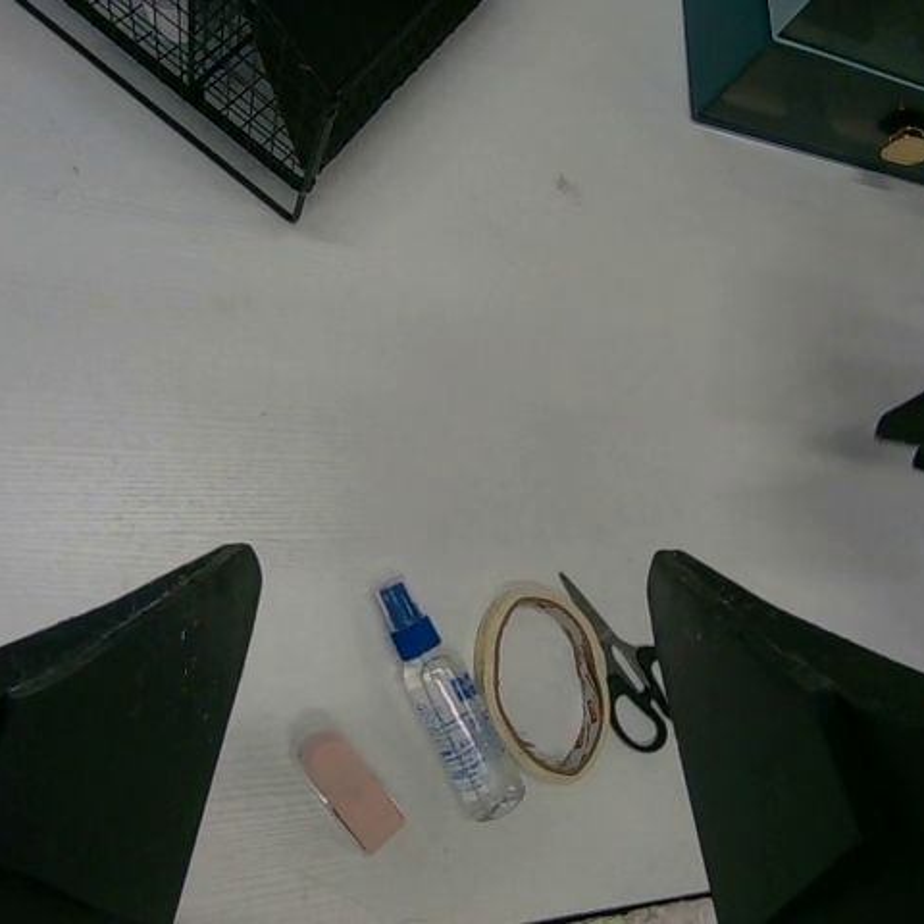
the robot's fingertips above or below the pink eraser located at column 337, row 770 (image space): above
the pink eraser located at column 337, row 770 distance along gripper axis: 3.0 centimeters
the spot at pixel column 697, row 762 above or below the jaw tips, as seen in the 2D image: below
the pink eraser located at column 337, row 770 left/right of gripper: left
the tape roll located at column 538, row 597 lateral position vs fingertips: 3.6 centimeters right
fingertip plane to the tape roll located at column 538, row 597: 13.1 centimeters
